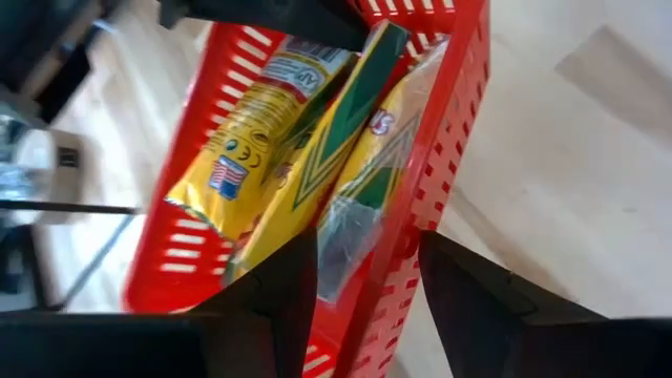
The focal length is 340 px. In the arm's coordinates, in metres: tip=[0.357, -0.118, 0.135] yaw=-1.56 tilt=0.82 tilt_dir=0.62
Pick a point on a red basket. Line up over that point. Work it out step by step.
Red basket: at (183, 251)
Where the gripper would land: (375, 252)
Error right in the picture ≈ -0.112 m
Error up in the picture ≈ 0.008 m
Picture right, in the arm's axes = (cos(yaw), sin(yaw)) = (cos(-1.56), sin(-1.56)) = (0.011, -1.000)
Picture up, in the arm's axes = (-sin(yaw), cos(yaw)) = (1.000, 0.011)
Move = error right × picture right + error up × picture up = -0.112 × (0.011, -1.000) + 0.008 × (1.000, 0.011) = (0.007, 0.112) m
New position = tip + move = (0.357, -0.118) + (0.007, 0.112) = (0.364, -0.006) m
Length of the move = √(0.007² + 0.112²) = 0.112 m
Lined up to begin with (within 0.02 m)? 0.112 ≥ 0.02, so no
